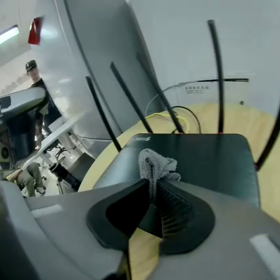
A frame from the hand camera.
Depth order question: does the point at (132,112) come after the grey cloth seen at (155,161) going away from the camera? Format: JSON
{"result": true}

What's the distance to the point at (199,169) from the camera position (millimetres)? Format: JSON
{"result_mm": 112}

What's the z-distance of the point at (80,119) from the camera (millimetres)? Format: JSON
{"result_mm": 481}

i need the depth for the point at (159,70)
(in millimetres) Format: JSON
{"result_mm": 379}

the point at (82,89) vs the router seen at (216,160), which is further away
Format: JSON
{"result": "point at (82,89)"}

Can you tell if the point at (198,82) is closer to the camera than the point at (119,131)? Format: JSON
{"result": true}

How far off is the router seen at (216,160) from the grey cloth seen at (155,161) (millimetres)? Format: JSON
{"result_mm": 85}

